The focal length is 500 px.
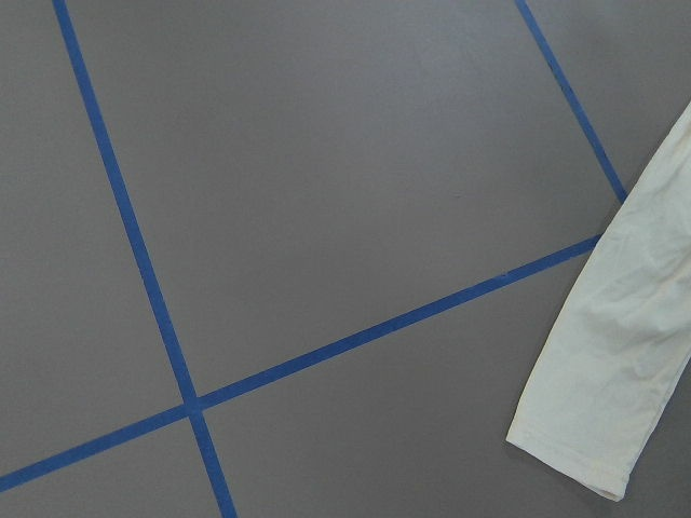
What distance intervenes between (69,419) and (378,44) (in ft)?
1.286

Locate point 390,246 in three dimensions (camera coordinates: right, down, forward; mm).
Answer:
(36, -13, 409)

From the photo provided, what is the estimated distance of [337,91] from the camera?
1.429 feet

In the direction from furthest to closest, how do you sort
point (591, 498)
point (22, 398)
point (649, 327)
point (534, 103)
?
point (534, 103)
point (649, 327)
point (591, 498)
point (22, 398)

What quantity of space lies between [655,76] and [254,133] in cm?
38.4

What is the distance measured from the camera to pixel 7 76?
0.405m

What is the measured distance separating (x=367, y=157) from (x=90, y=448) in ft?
0.999

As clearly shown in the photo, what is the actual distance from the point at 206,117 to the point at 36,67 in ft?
0.473

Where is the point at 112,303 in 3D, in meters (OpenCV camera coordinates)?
(-0.174, 0.031, 0.375)

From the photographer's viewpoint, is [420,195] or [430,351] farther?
[420,195]

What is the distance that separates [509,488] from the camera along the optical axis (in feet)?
1.237

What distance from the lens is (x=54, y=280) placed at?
0.374 m

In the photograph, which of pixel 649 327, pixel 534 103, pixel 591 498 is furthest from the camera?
pixel 534 103

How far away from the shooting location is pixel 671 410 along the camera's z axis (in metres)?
0.404

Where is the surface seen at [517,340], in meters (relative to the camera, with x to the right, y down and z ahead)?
(0.138, 0.063, 0.404)

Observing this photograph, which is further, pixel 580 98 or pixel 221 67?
pixel 580 98

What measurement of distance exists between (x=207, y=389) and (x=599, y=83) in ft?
1.439

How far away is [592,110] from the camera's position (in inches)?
18.13

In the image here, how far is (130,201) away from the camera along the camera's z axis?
394mm

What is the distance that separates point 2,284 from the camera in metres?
0.369

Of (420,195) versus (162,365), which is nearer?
(162,365)

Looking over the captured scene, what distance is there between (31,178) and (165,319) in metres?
0.154

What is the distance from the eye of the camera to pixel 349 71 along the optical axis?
44.1 centimetres
